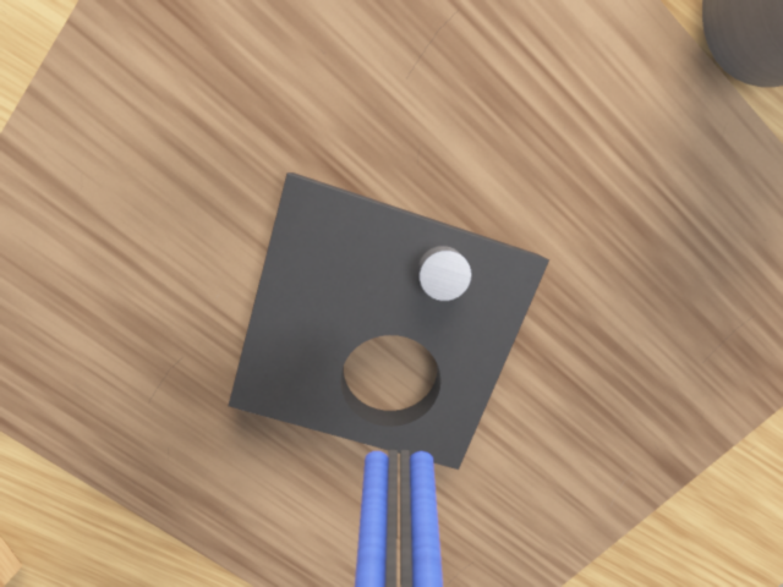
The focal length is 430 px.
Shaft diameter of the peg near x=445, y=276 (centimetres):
2.2
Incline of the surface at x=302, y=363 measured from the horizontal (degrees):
0
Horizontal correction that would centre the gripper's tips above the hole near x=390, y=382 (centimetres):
2.4
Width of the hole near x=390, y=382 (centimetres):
5.0
